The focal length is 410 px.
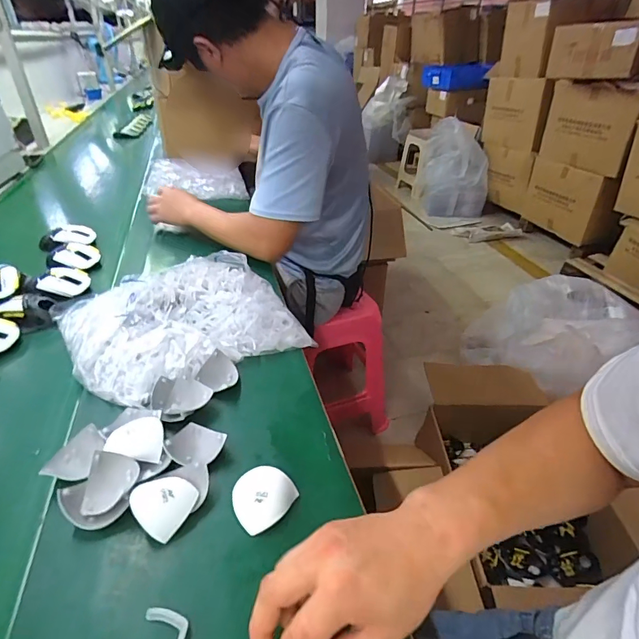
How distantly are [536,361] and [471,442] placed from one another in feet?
1.095

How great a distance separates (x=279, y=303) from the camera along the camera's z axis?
2.250 feet

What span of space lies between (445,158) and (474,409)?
6.077ft

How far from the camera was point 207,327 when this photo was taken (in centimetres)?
63.4

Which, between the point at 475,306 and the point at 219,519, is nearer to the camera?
the point at 219,519

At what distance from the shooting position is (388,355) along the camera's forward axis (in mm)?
1645

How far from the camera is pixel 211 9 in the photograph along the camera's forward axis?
26.59 inches

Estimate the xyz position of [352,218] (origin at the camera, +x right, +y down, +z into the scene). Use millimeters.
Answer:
(74, -229, 922)

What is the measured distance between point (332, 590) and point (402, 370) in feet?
4.381

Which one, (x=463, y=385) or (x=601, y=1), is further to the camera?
(x=601, y=1)

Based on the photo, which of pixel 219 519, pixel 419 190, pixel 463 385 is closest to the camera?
pixel 219 519

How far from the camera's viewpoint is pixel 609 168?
1820mm

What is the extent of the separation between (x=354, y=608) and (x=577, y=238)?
2.254 m

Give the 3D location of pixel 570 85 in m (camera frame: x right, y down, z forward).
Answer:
(1.062, -0.990, 1.722)

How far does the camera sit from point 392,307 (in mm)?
1893

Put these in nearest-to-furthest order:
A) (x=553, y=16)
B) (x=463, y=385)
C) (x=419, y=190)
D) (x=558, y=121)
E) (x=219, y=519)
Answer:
(x=219, y=519) < (x=463, y=385) < (x=553, y=16) < (x=558, y=121) < (x=419, y=190)

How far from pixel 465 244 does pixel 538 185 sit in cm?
47.4

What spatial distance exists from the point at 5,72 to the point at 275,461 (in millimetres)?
1795

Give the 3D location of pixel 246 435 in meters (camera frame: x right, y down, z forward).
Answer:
(-0.087, 0.137, 0.484)

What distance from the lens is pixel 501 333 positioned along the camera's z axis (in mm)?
1569

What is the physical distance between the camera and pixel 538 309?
1.564 meters

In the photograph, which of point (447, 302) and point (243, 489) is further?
point (447, 302)

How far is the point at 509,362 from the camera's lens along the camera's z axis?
1.312m
